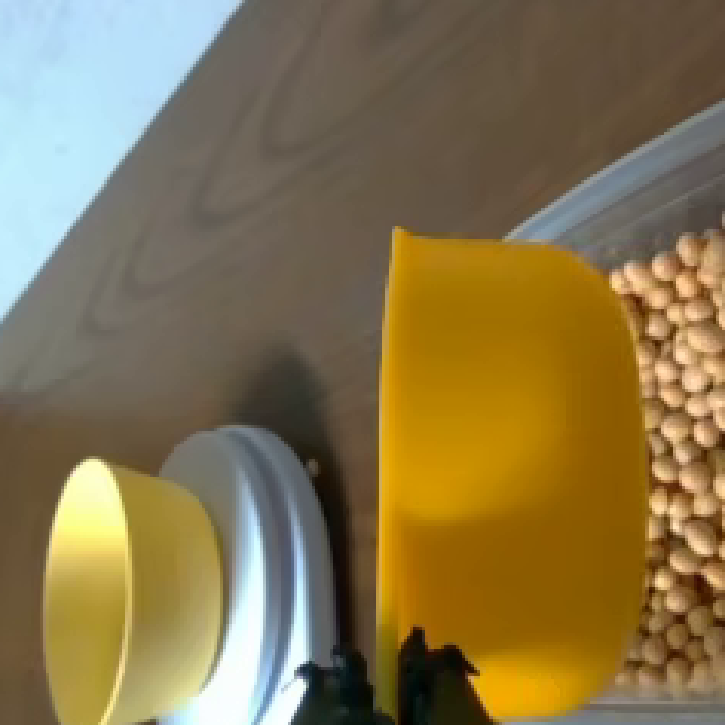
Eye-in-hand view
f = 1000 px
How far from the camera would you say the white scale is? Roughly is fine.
The camera is 17in from the white scale.
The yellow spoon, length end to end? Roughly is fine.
Looks like 2in.
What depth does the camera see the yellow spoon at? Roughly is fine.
Roughly 4in.
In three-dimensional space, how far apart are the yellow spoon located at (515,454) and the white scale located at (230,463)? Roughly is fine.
It comes to 13in.
